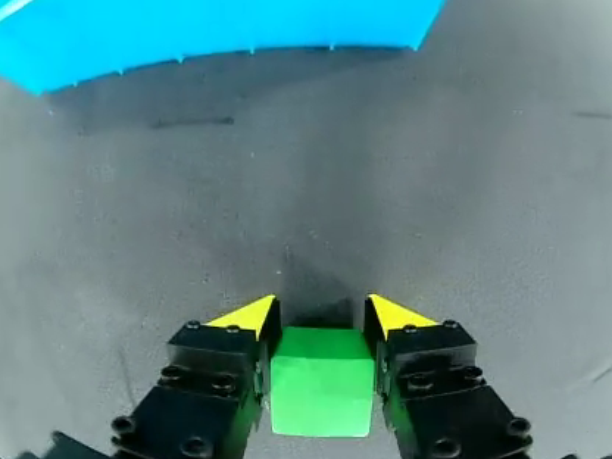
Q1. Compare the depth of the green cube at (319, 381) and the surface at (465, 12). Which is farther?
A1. The surface at (465, 12)

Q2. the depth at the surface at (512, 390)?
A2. Approximately 106 millimeters

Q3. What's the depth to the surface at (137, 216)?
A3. Approximately 115 millimeters

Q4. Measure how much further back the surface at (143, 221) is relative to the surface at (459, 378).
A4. Approximately 52 millimeters

